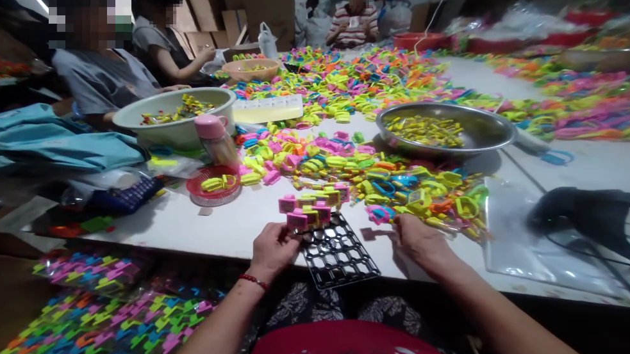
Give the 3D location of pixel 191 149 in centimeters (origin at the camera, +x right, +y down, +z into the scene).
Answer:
(-37.1, -10.7, 57.3)

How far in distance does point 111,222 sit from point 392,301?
664 mm

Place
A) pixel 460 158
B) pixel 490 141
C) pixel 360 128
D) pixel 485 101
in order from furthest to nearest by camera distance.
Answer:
pixel 485 101
pixel 360 128
pixel 490 141
pixel 460 158

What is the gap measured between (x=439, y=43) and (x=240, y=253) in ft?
7.25

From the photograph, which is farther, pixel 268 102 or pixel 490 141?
pixel 268 102

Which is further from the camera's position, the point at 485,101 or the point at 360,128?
the point at 485,101

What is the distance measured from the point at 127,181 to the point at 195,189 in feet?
0.56

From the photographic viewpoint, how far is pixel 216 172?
0.58 meters

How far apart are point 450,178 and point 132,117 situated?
0.90m

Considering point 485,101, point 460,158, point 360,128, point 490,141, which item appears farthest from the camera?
point 485,101

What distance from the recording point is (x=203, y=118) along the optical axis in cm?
46.2

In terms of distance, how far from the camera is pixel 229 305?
0.885 feet

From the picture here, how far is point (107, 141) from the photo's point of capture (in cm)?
36.6

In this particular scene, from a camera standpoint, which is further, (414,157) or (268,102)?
(268,102)

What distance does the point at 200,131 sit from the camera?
465mm

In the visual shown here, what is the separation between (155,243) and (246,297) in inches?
10.77

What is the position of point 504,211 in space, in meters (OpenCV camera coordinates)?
(0.417, 0.104, 0.492)

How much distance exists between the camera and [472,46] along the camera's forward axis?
1505 mm

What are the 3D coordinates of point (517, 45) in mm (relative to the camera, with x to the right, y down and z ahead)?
(1243, -1078, 1484)

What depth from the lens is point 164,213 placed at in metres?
0.46

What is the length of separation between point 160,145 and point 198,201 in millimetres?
237

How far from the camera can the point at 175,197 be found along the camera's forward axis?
0.50 m

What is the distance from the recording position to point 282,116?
80.9cm
